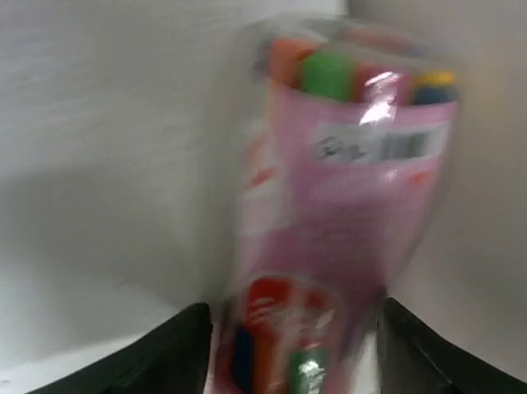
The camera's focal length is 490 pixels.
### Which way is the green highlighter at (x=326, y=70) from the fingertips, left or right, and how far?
8 millimetres right.

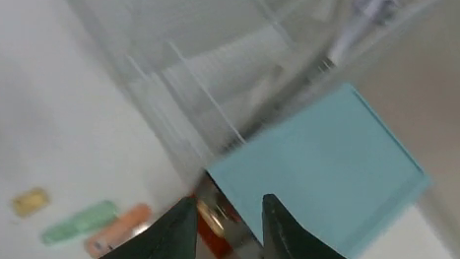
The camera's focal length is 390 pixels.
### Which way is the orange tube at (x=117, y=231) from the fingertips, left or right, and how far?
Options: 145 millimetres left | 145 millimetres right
145 millimetres left

